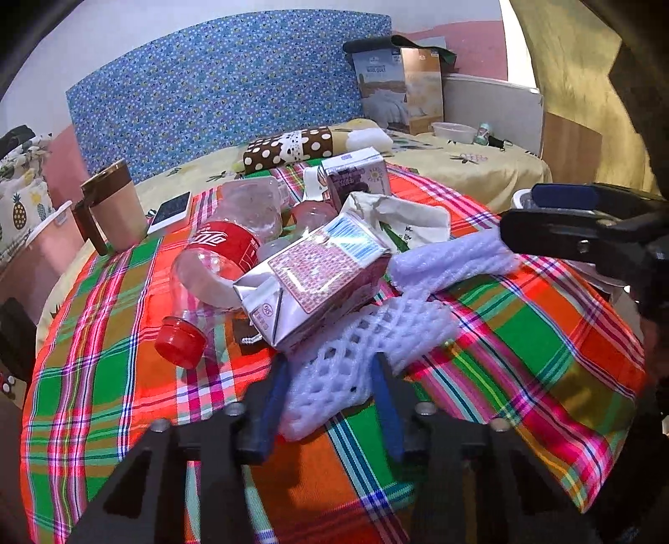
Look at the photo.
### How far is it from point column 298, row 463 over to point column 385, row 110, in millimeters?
Somewhere around 1489 millimeters.

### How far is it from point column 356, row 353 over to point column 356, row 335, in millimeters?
Somewhere around 10 millimeters.

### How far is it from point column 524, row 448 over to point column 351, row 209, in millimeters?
Somewhere around 179 millimeters.

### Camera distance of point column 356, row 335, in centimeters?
Depth: 12.6 centimeters.

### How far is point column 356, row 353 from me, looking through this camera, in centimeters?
The camera is 12.0 centimeters from point column 356, row 353.

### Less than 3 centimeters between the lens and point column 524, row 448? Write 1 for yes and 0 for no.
0

